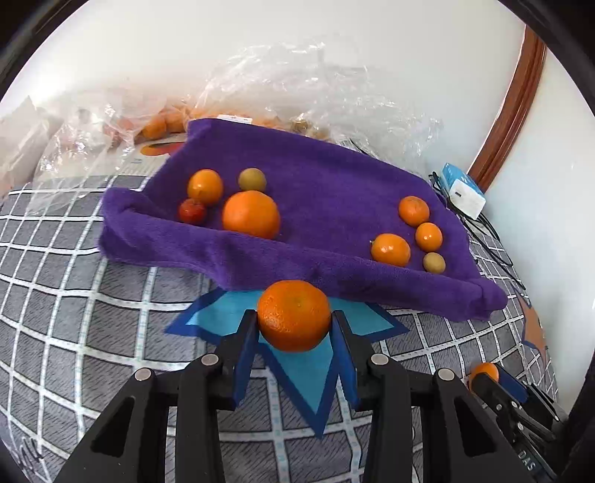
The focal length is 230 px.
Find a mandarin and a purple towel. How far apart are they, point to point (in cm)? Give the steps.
Mandarin: at (293, 316), depth ≈ 10.6 cm
Purple towel: at (334, 178), depth ≈ 28.3 cm
Difference in the image plane ≈ 14.2 cm
Depth difference = 28.3 - 10.6 = 17.7 cm
Total distance = √(difference in the image plane² + depth difference²) = √(14.2² + 17.7²) = 22.7 cm
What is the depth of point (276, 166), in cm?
26.4
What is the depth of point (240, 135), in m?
0.254
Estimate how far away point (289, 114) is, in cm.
32.4
